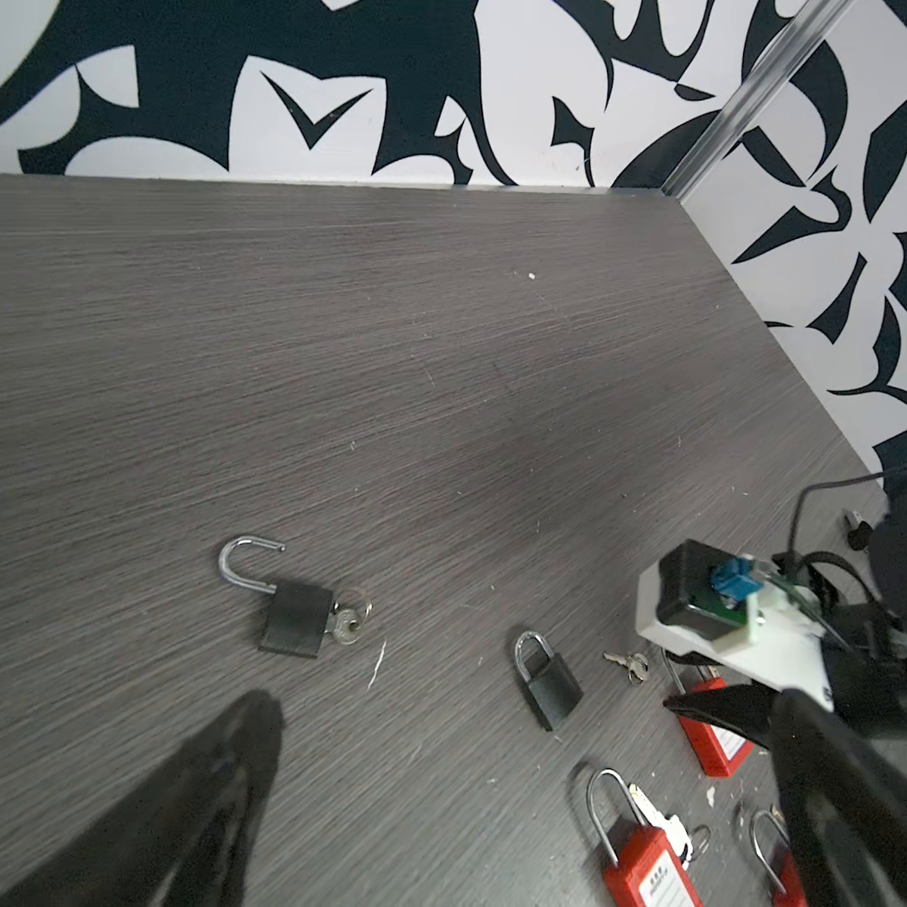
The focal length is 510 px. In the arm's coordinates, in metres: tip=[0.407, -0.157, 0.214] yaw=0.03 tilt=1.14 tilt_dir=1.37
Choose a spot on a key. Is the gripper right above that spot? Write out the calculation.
Key: pixel (633, 663)
Going straight down, the gripper lands at: (317, 784)
Error right in the picture: about 0.199 m
Error up in the picture: about 0.070 m
Picture right, in the arm's axes = (cos(yaw), sin(yaw)) = (cos(0.03), sin(0.03)) = (1.000, 0.030)
Picture up, in the arm's axes = (-sin(yaw), cos(yaw)) = (-0.030, 1.000)
Move = error right * picture right + error up * picture up = 0.199 * (1.000, 0.030) + 0.070 * (-0.030, 1.000) = (0.197, 0.076) m
Target = tip + move = (0.407, -0.157) + (0.197, 0.076) = (0.604, -0.081) m
Length of the move = sqrt(0.197^2 + 0.076^2) = 0.211 m
Lined up (within 0.02 m)? 0.211 >= 0.02, so no
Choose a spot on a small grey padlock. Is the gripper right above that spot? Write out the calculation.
Small grey padlock: pixel (552, 691)
Going straight down, the gripper lands at: (317, 784)
Error right in the picture: about 0.128 m
Error up in the picture: about 0.046 m
Picture right, in the arm's axes = (cos(yaw), sin(yaw)) = (cos(0.03), sin(0.03)) = (1.000, 0.030)
Picture up, in the arm's axes = (-sin(yaw), cos(yaw)) = (-0.030, 1.000)
Move = error right * picture right + error up * picture up = 0.128 * (1.000, 0.030) + 0.046 * (-0.030, 1.000) = (0.127, 0.050) m
Target = tip + move = (0.407, -0.157) + (0.127, 0.050) = (0.534, -0.107) m
Length of the move = sqrt(0.127^2 + 0.050^2) = 0.136 m
Lined up (within 0.02 m)? 0.136 >= 0.02, so no
